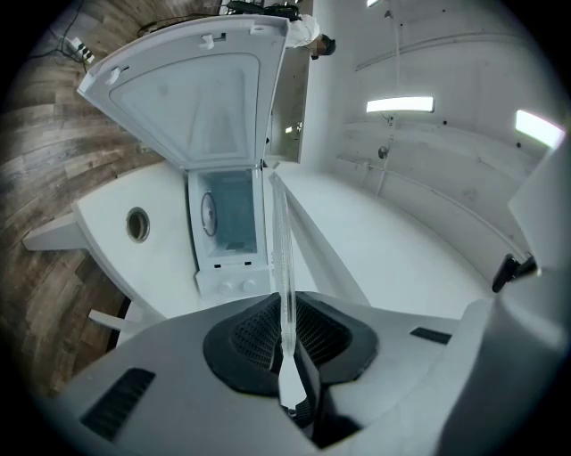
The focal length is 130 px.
distance from camera to point [365, 252]? I need it in centimeters. A rough figure will do.
=> 86 cm
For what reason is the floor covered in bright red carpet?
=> It is not; the floor is brown and wood-look.
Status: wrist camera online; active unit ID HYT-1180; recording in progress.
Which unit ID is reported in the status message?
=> HYT-1180
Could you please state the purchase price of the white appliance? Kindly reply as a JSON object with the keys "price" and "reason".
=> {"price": null, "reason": "The purchase price cannot be determined from the photo."}
Is the microwave seen at [227, 226] nearer than 40 cm to the camera or not? Answer yes or no.
=> no
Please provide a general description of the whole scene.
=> The photo is a wide-angle view, turned on its side, of an indoor room with pale walls, bright ceiling lights and a wood-look floor. A white microwave with its door open stands on a white table, and parts of a grey and black gripper fill the near edge of the view. A person is partly visible in the background.
How far is point [343, 184] from me, looking through this camera? I need it in centimeters. A rough figure will do.
=> 243 cm
